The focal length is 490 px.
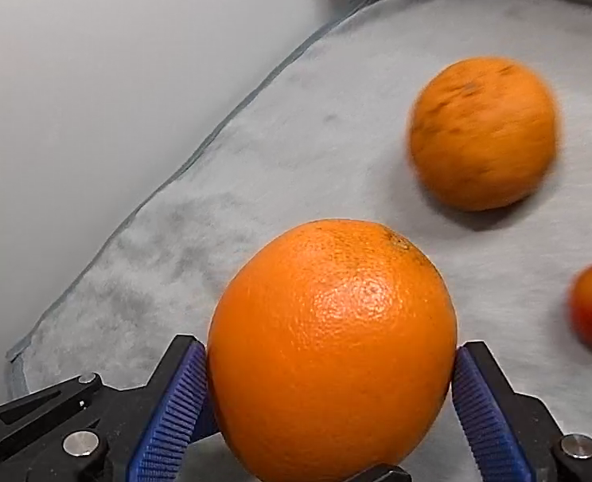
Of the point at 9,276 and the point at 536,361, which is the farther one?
the point at 9,276

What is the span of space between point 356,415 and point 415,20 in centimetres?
31.4

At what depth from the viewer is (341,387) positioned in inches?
3.83

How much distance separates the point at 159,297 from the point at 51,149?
131mm

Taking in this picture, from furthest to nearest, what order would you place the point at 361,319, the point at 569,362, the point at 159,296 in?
the point at 159,296 > the point at 569,362 > the point at 361,319

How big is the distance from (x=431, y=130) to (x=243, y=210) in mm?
130

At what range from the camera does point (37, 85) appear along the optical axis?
0.278m

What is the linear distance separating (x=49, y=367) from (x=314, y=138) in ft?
0.758

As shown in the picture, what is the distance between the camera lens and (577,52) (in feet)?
0.788

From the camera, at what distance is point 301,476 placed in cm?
10.7

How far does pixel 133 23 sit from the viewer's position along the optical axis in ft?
0.981

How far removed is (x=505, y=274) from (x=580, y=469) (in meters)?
0.137

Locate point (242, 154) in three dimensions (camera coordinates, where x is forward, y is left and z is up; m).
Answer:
(0.327, 0.037, 0.058)

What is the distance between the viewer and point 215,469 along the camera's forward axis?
0.198 meters

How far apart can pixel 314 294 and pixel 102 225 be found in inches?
11.28

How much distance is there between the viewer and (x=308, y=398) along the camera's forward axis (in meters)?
0.099

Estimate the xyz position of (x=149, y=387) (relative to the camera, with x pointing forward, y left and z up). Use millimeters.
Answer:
(96, 31, -31)

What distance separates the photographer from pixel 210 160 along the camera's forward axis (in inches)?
13.49

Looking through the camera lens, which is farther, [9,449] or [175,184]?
[175,184]

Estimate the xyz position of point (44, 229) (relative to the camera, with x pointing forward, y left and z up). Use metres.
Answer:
(0.321, 0.181, 0.007)

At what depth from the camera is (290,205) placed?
27.6cm

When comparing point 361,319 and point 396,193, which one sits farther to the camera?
point 396,193

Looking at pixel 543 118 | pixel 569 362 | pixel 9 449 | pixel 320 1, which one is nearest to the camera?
pixel 9 449
